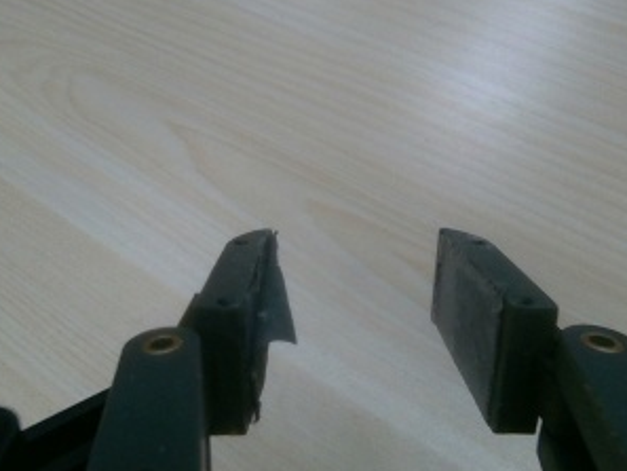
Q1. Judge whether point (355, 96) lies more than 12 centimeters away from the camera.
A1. yes

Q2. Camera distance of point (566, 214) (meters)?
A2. 0.208 meters

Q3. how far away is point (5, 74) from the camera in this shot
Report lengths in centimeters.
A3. 25.0 centimeters

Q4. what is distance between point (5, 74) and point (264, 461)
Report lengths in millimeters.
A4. 244 millimeters

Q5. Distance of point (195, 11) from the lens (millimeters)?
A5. 288 millimeters

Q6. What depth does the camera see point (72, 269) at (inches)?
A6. 7.3 inches

